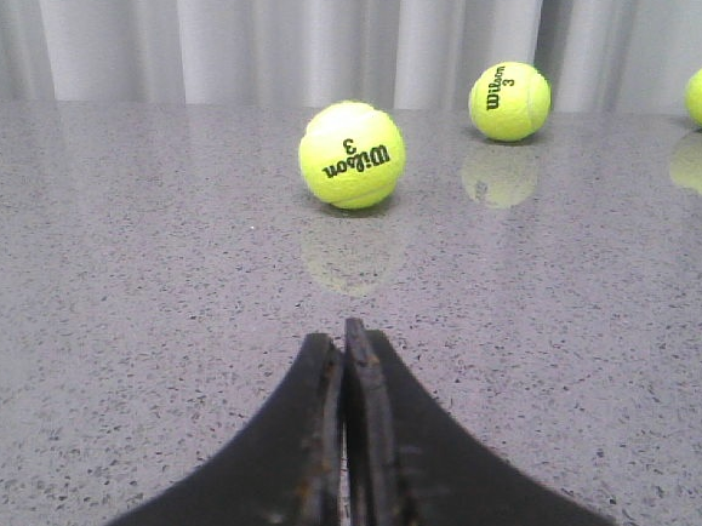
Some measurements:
The depth of point (575, 15) is 59.2 centimeters.
Point (323, 281) is at a depth of 29.7 centimeters.
In camera coordinates, point (698, 84) has a depth of 54.1 centimeters.
When point (307, 342) and point (229, 365) are compared by distance to the camera, the closer is point (307, 342).
From point (698, 84) to point (377, 327) it is 45.1 centimeters.
